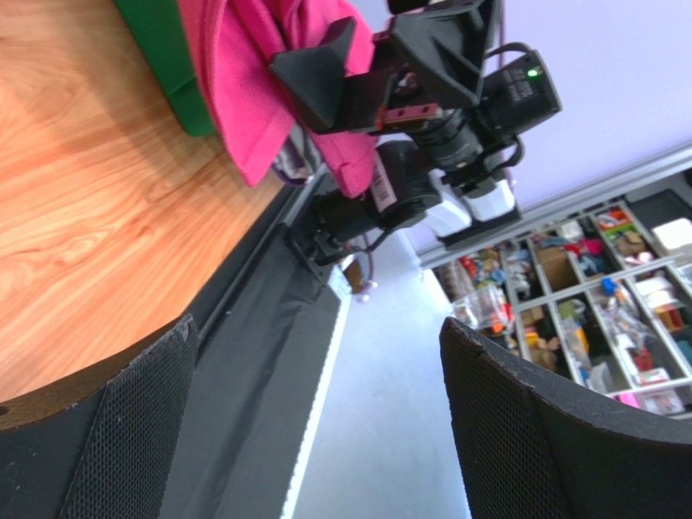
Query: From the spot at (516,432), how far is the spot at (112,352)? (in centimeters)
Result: 23.5 centimeters
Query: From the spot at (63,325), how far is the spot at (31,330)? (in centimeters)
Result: 1.8 centimeters
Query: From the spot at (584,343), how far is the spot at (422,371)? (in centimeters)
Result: 459.2 centimeters
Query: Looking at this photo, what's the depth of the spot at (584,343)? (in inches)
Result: 183.8 inches
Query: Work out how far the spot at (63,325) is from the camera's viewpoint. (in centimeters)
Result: 23.7 centimeters
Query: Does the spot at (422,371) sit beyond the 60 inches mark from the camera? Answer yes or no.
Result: No
